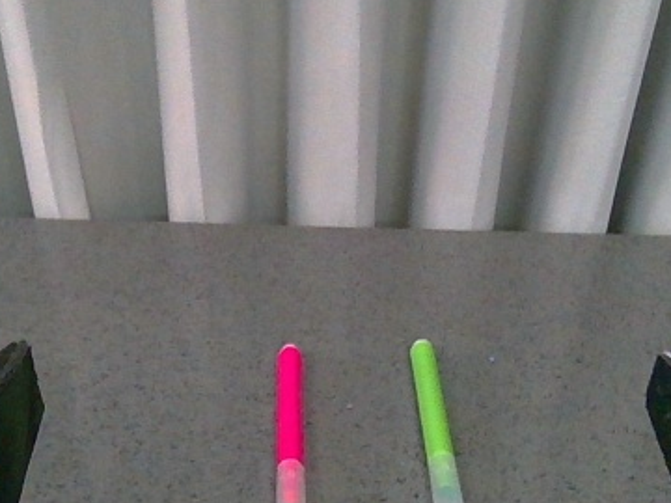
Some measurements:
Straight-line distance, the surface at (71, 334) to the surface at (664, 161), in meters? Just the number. 0.492
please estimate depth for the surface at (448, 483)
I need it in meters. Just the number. 0.408
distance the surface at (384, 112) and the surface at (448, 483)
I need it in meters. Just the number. 0.322
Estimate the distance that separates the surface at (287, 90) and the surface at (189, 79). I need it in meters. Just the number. 0.087
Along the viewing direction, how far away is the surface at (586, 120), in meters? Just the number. 0.605
